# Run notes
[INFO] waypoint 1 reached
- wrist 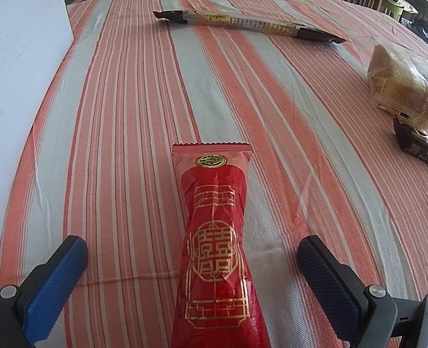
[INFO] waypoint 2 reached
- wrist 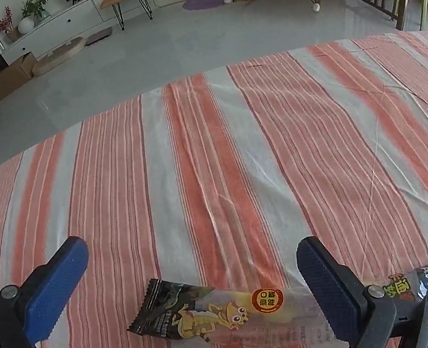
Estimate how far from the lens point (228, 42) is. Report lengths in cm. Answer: About 129.4 cm.
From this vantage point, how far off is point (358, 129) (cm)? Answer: About 19.0 cm.
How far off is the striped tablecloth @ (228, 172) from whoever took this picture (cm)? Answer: About 19.1 cm.
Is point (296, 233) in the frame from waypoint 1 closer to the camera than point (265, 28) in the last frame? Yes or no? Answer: Yes.
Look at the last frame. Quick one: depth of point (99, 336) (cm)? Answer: About 13.3 cm.
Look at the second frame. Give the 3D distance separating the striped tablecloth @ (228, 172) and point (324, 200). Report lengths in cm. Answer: About 7.5 cm.
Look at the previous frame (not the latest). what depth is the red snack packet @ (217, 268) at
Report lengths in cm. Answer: About 7.9 cm.
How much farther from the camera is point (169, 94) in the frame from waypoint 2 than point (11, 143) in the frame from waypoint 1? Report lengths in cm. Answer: 13.9 cm.
